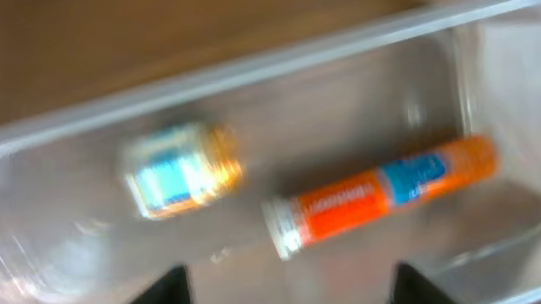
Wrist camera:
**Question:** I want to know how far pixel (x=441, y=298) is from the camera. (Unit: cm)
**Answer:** Looks like 7.2 cm.

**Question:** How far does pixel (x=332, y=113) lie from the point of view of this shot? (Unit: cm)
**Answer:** Roughly 23.1 cm from the viewpoint.

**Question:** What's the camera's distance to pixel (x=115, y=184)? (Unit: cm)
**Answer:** Approximately 23.4 cm.

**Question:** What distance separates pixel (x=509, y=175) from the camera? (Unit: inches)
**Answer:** Depth: 10.0 in.

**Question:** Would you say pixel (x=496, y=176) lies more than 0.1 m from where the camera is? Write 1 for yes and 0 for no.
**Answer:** 1

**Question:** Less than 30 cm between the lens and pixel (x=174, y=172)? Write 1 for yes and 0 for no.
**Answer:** 1

